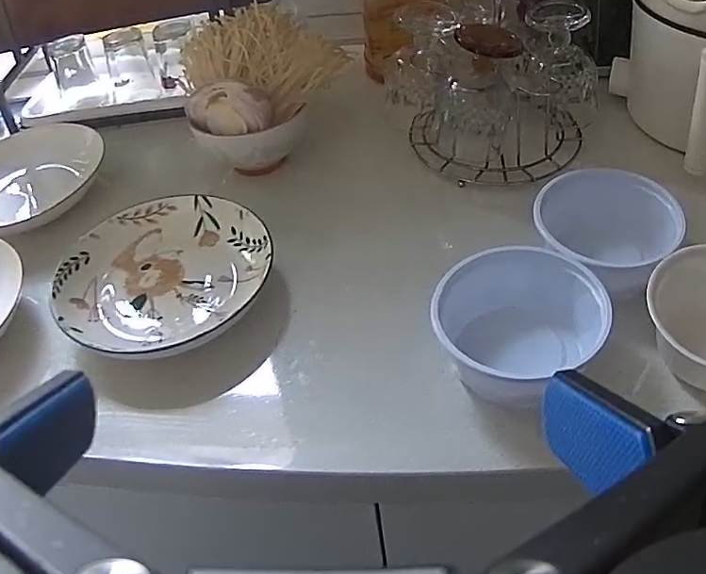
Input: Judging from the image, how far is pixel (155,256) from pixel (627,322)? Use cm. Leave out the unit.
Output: 38.1
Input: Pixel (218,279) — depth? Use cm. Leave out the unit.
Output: 54.2
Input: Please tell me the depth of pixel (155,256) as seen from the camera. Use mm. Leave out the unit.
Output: 568
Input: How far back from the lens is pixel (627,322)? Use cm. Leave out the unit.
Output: 47.7
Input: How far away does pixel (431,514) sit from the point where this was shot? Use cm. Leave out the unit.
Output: 45.3
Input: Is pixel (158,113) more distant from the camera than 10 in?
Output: yes
